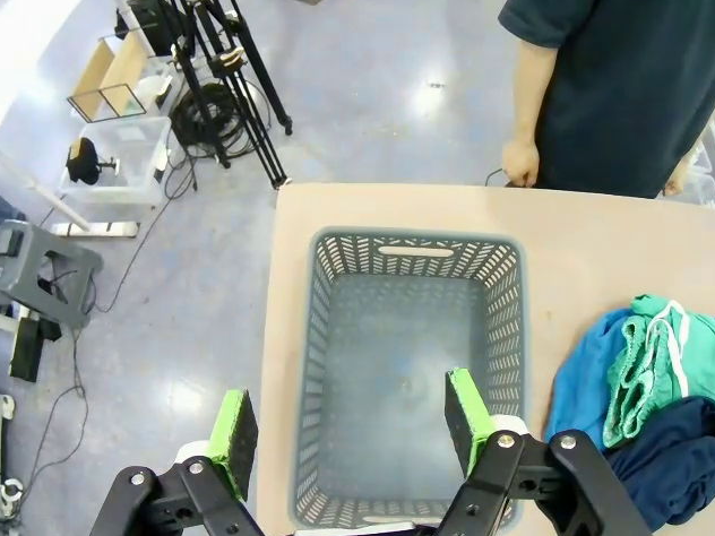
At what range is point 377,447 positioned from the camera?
460 millimetres

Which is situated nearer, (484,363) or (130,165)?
(484,363)

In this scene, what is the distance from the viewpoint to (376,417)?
1.545ft

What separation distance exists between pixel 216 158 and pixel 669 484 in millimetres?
1763

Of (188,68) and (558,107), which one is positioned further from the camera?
(188,68)

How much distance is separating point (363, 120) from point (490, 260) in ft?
4.413

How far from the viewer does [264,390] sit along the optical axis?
1.609ft

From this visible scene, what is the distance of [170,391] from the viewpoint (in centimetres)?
133.3

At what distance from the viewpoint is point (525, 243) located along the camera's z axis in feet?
1.757

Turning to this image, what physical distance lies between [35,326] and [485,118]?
7.089ft

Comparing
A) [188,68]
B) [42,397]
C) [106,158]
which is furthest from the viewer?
[106,158]

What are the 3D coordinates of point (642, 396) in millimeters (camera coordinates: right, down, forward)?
(339, 152, 387)

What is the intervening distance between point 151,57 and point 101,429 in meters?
1.683

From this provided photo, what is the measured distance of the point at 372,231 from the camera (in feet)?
1.358

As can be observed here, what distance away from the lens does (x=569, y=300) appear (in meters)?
0.508

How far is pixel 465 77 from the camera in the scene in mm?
1717

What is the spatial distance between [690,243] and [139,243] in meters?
1.767

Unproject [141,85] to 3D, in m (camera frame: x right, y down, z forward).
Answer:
(-1.045, -0.891, 1.658)

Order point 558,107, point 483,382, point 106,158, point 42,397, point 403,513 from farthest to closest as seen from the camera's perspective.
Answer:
1. point 106,158
2. point 42,397
3. point 558,107
4. point 483,382
5. point 403,513

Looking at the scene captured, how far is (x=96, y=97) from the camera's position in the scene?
1.438 m

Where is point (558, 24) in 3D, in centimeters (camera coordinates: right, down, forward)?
(28.4, -34.5, 45.6)

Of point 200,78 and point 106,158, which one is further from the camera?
point 200,78

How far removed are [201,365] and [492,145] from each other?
142.7 cm
